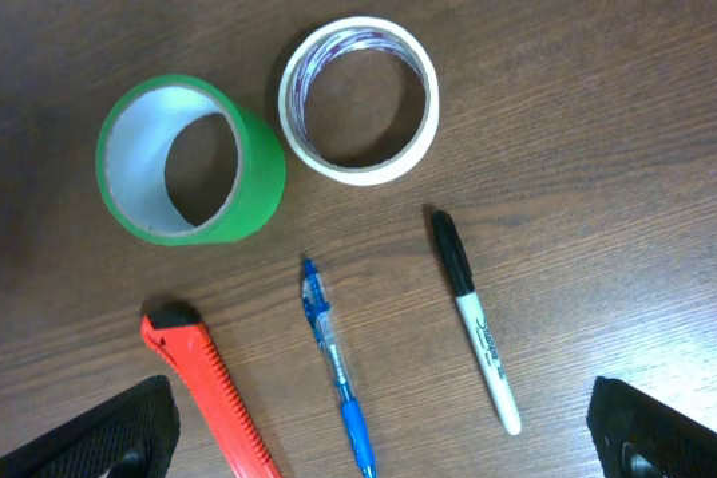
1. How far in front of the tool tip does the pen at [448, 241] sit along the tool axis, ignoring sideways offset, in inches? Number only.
6.1
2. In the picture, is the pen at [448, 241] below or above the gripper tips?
above
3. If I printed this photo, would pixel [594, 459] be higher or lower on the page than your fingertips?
lower
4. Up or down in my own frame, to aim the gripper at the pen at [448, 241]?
down
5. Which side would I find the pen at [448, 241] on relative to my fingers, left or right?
right
